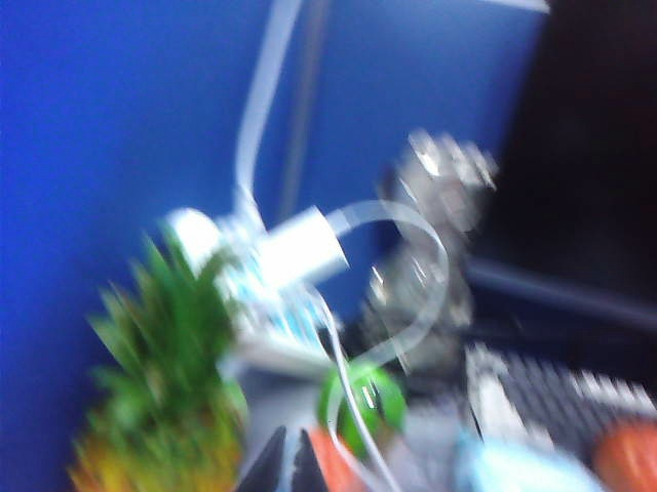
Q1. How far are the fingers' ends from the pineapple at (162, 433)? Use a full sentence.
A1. The Euclidean distance from the gripper fingertips to the pineapple at (162, 433) is 19.4 centimeters.

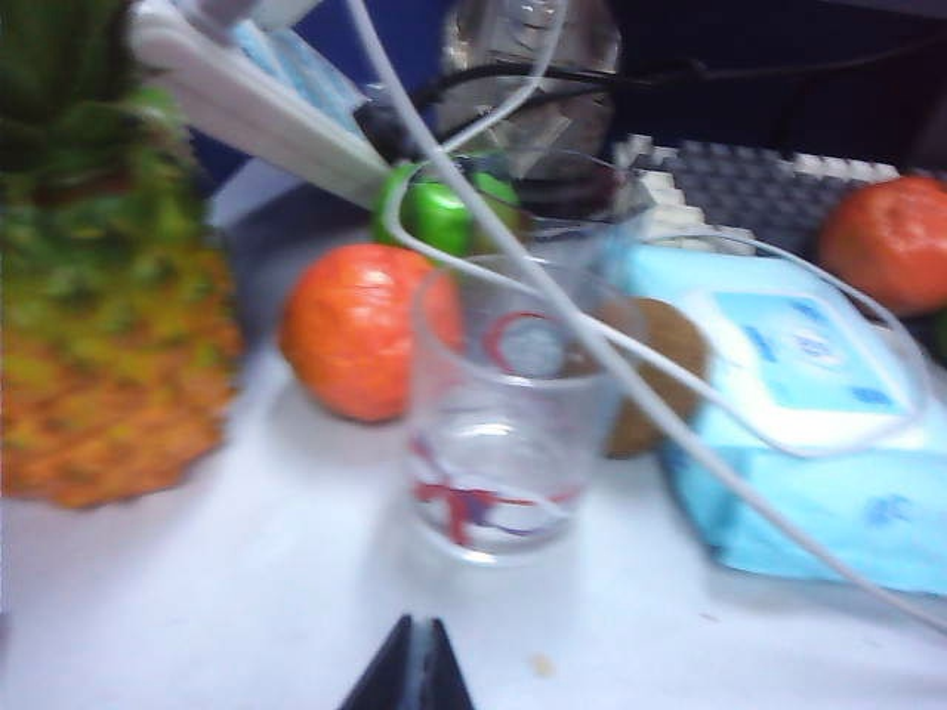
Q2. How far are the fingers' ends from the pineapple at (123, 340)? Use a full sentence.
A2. The Euclidean distance from the gripper fingertips to the pineapple at (123, 340) is 16.3 centimeters.

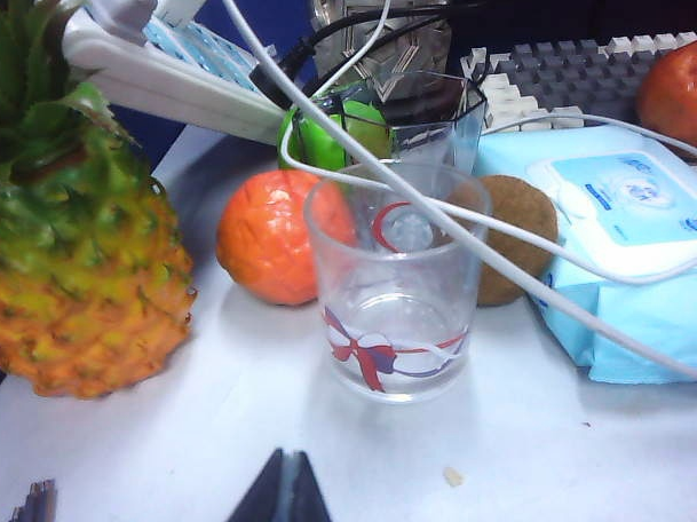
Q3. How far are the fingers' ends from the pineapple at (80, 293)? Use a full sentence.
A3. The Euclidean distance from the gripper fingertips to the pineapple at (80, 293) is 16.1 centimeters.

